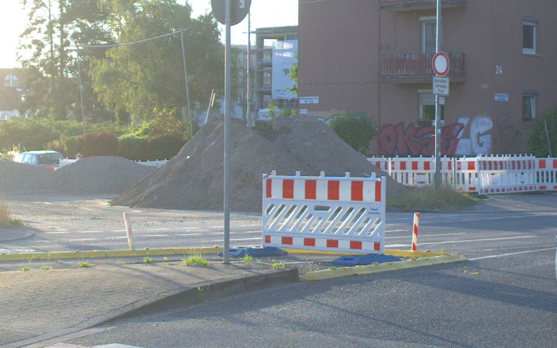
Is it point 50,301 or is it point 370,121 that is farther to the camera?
point 370,121

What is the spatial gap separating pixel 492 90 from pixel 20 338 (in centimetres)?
4425

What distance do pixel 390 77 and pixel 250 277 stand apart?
42.9 meters

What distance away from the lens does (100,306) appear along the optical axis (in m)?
12.7

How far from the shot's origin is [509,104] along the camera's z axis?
53.8 m

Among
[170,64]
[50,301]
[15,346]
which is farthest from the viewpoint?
[170,64]

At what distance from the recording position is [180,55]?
255ft

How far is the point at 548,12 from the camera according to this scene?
55.8 m

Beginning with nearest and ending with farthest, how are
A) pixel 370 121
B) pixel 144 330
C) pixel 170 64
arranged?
pixel 144 330 < pixel 370 121 < pixel 170 64

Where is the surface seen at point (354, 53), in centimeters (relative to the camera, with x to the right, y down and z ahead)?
(304, -481, 5801)

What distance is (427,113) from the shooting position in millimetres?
55838

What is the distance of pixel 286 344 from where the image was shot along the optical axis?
10883mm

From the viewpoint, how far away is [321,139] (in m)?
38.3

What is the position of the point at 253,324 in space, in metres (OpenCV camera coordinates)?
(-0.20, 1.24, 12.05)

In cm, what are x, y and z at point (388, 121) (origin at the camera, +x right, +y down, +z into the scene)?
(399, -189, 5228)

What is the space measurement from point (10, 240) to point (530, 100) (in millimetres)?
35180

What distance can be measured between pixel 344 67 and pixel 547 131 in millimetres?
10316

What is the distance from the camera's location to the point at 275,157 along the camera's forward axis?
36.2 m

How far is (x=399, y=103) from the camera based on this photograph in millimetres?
56689

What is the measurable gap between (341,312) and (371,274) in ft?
11.0

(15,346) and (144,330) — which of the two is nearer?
(15,346)

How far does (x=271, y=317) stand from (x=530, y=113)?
142 ft
